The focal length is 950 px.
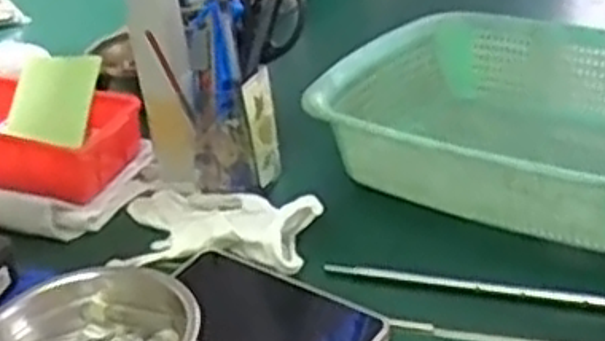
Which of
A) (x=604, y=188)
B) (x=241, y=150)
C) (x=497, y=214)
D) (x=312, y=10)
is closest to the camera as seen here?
(x=604, y=188)

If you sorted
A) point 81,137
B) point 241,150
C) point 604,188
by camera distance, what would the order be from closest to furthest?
1. point 604,188
2. point 241,150
3. point 81,137

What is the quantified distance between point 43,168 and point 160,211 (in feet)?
0.309

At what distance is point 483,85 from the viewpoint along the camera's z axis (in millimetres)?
782

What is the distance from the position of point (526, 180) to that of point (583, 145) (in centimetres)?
17.5

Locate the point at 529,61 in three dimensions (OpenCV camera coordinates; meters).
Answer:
(0.183, -0.088, 0.755)

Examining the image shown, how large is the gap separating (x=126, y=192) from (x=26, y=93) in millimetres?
124

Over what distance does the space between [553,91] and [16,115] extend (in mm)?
431

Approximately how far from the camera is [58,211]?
2.301ft

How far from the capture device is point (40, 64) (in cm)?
79.1

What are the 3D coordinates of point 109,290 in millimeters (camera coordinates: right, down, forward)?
(-115, 72, 574)

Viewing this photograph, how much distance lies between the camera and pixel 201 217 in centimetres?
69.2

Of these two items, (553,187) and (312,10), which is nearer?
(553,187)

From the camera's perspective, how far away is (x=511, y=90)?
769 millimetres

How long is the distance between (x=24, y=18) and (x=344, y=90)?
526 millimetres

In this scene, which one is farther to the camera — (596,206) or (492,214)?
(492,214)

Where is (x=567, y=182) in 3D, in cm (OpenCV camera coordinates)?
(16.1, 0.7, 56.7)

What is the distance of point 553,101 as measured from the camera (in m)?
0.751

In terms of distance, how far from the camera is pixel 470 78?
2.584 ft

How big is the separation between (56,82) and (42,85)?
0.037 feet

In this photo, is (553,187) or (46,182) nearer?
(553,187)

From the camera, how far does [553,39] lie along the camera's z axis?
74.1 cm

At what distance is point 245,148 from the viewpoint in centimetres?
69.8
